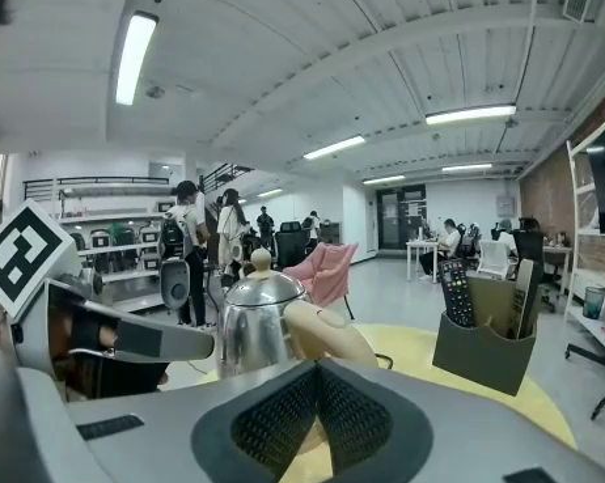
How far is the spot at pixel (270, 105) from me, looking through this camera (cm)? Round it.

252 centimetres

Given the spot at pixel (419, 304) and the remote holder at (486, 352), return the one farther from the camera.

The spot at pixel (419, 304)

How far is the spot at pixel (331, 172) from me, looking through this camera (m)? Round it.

4.98 metres

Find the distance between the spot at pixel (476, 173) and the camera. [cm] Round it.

393 centimetres

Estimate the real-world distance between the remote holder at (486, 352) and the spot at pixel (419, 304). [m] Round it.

2.50 metres

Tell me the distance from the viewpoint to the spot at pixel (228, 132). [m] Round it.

3.20 metres

